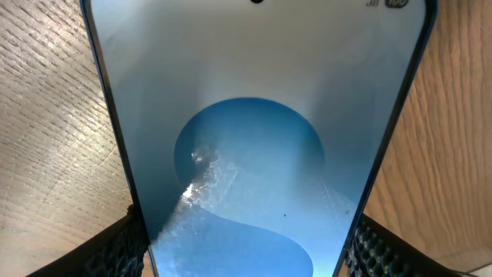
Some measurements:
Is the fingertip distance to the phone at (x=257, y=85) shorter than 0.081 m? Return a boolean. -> True
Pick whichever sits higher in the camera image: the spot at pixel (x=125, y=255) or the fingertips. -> The fingertips
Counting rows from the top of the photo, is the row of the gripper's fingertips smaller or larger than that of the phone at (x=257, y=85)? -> Larger
